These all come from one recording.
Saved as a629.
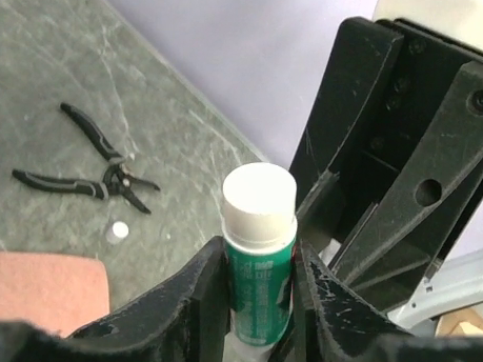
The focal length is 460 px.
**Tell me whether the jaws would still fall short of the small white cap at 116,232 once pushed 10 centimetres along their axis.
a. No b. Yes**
b

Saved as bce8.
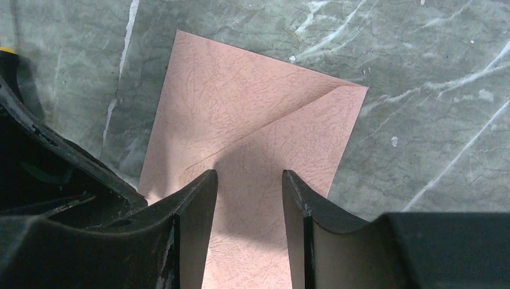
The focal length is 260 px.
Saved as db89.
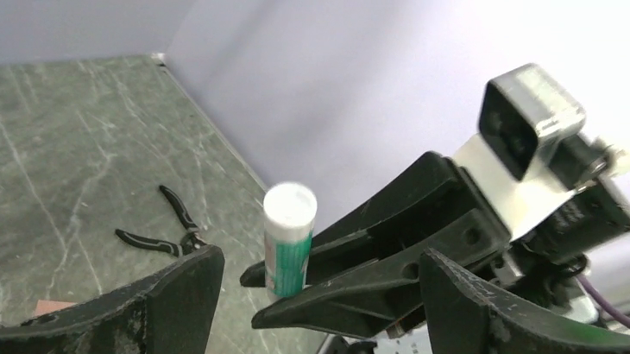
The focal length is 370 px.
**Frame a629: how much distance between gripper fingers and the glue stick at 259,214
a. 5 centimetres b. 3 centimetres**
a

